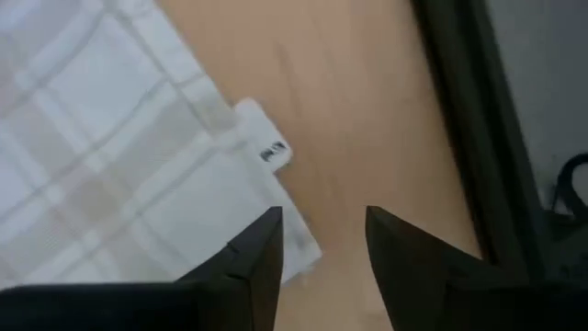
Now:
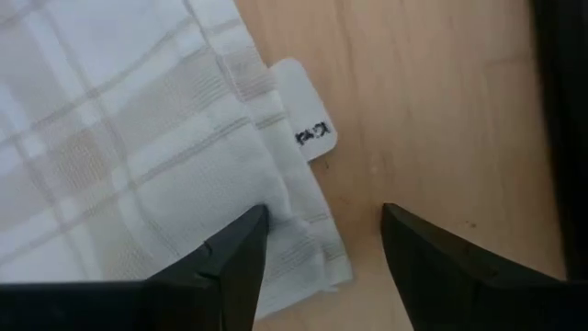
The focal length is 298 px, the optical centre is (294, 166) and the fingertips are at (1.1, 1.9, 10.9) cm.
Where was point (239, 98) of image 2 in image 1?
[212, 134]
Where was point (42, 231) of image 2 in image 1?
[74, 259]
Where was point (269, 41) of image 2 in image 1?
[228, 86]
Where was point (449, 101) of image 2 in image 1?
[374, 122]
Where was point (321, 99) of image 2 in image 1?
[274, 124]
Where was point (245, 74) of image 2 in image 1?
[213, 114]
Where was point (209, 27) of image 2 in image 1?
[179, 82]
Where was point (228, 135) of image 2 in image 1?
[207, 162]
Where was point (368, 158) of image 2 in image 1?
[318, 165]
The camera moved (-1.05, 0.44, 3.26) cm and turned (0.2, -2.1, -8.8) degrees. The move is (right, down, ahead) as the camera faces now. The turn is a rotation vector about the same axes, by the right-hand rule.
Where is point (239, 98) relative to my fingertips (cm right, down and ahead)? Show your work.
In image 1: (212, 134)
Lens distortion: small
Corrected for the turn = (212, 134) rotated by (-0.2, 2.1, 8.8) degrees = (229, 124)
Shift in y = 124 - 98 = 26 px
Pixels from centre = 124 - 166 = -42 px
Depth = (focal length * move down - pixels from centre * move ahead) / shift = (298 * 0.44 - (-42) * 3.26) / 26 = (131.12 - (-136.92)) / 26 = 268.04 / 26 = 10.3 cm
Right of the camera = (x - centre x) * depth / focal length = (239 - 294) * 10.3 / 298 = -1.9 cm
Down from the camera = (y - centre y) * depth / focal length = (98 - 166) * 10.3 / 298 = -2.4 cm
From the fingertips = (right, down, depth) - fingertips = (-1.9, -2.4, 10.3) - (1.1, 1.9, 10.9) = (-3.0, -4.3, -0.6) cm
Would the fingertips close on that exact spot? no
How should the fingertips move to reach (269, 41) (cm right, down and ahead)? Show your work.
In image 1: (228, 86)
Lens distortion: small
Corrected for the turn = (228, 86) rotated by (-0.2, 2.1, 8.8) degrees = (252, 79)
Shift in y = 79 - 41 = 38 px
Pixels from centre = 79 - 166 = -87 px
Depth = (focal length * move down - pixels from centre * move ahead) / shift = (298 * 0.44 - (-87) * 3.26) / 38 = (131.12 - (-283.62)) / 38 = 414.74 / 38 = 10.9 cm
Right of the camera = (x - centre x) * depth / focal length = (269 - 294) * 10.9 / 298 = -0.9 cm
Down from the camera = (y - centre y) * depth / focal length = (41 - 166) * 10.9 / 298 = -4.6 cm
From the fingertips = (right, down, depth) - fingertips = (-0.9, -4.6, 10.9) - (1.1, 1.9, 10.9) = (-2.0, -6.5, 0.0) cm
Would the fingertips close on that exact spot? no
